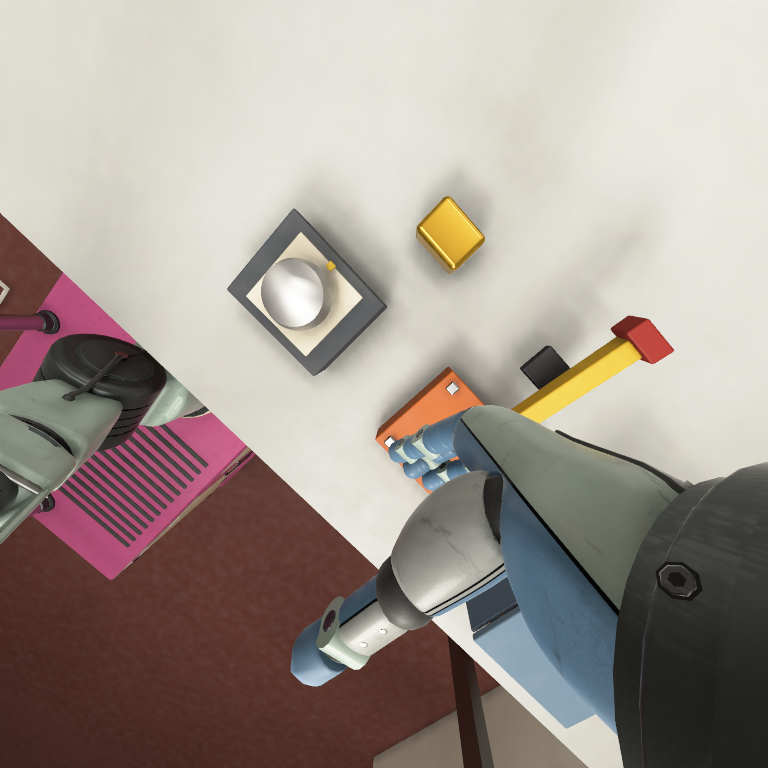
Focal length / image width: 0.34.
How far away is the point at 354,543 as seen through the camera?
1.357ft

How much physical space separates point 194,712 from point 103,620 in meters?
0.79

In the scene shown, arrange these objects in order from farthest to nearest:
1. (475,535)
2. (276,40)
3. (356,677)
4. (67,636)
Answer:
(67,636) → (356,677) → (276,40) → (475,535)

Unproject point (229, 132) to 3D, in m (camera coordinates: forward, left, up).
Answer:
(0.316, 0.168, 0.274)

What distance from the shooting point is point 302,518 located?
4.619ft

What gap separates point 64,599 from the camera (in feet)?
5.42

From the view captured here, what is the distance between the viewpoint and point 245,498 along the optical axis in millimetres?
1411

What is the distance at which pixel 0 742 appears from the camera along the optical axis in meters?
1.98

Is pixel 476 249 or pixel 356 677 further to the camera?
pixel 356 677

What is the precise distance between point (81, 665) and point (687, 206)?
126.02 inches

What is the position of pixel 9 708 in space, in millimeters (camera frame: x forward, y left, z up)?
(1899, 2449, -2122)

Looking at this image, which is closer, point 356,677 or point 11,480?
point 11,480

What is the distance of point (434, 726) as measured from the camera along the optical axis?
5.253 ft

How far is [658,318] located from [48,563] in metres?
2.73

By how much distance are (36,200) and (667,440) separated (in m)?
0.81

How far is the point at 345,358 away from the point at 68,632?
2701 millimetres

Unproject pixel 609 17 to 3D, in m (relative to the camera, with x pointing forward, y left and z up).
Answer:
(0.270, -0.209, 0.340)

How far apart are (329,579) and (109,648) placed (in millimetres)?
1468

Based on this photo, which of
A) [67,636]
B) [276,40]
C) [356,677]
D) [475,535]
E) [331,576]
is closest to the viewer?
[475,535]

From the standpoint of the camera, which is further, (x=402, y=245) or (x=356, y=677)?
(x=356, y=677)

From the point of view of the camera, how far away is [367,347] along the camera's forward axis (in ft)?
1.16

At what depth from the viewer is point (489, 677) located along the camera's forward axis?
1.52m

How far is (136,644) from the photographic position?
66.15 inches
